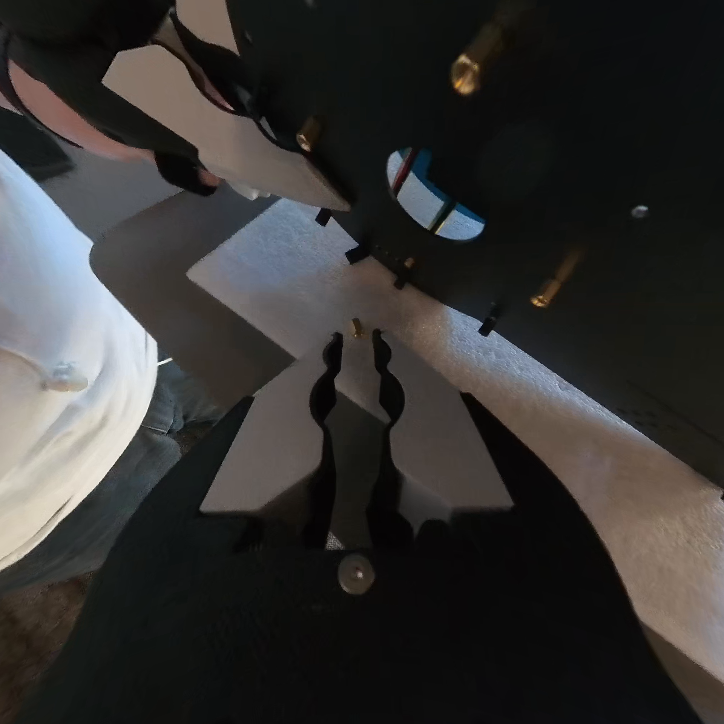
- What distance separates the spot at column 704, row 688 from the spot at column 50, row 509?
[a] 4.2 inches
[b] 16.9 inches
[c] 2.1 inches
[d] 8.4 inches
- b
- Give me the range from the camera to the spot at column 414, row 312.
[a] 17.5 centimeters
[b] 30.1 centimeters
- a
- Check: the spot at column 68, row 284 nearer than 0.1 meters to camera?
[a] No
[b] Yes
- a
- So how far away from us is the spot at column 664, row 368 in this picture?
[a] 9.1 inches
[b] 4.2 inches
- b
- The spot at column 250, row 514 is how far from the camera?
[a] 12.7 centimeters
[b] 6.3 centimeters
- b
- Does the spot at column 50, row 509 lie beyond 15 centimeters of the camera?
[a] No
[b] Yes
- b
